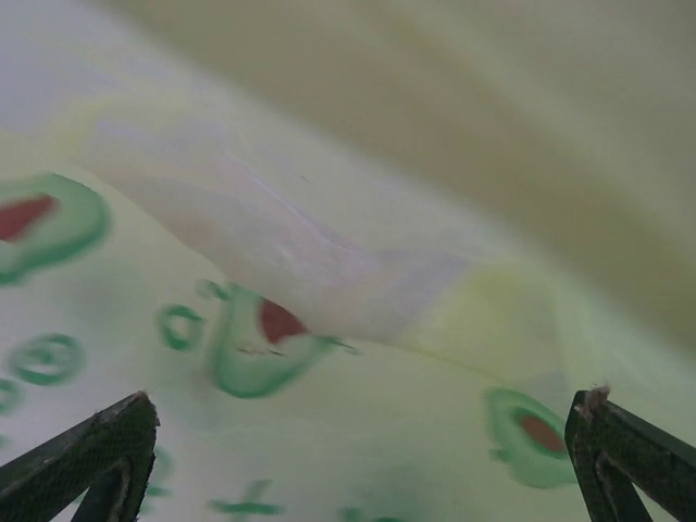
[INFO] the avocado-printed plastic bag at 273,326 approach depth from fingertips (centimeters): 10.0
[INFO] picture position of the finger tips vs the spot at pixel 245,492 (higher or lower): higher
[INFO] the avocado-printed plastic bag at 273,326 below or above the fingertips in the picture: above
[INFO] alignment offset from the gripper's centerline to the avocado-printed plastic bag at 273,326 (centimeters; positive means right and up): -4.1, -4.5
